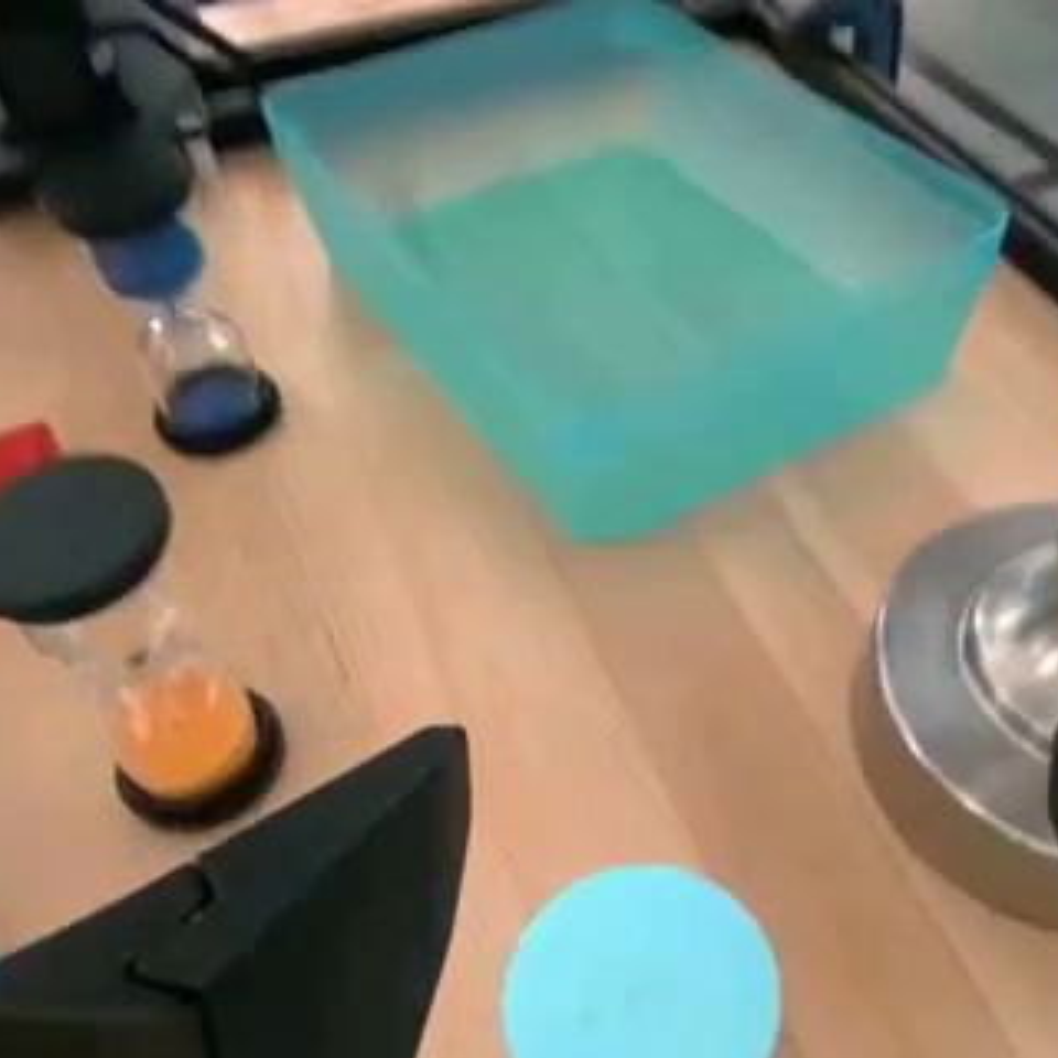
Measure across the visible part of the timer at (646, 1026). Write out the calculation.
Physical span: about 4.3 cm
Opposite edges: (504, 1026), (781, 1026)
Span in pixels = 781 - 504 = 277 px
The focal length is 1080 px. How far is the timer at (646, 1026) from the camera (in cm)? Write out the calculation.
Depth = focal length * physical span / span in pixels = 1080 * 4.3 / 277 = 16.8 cm
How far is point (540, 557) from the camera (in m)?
0.361
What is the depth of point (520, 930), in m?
0.277
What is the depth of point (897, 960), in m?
0.270
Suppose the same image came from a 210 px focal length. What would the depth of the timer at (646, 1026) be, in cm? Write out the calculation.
Depth = focal length * physical span / span in pixels = 210 * 4.3 / 277 = 3.3 cm
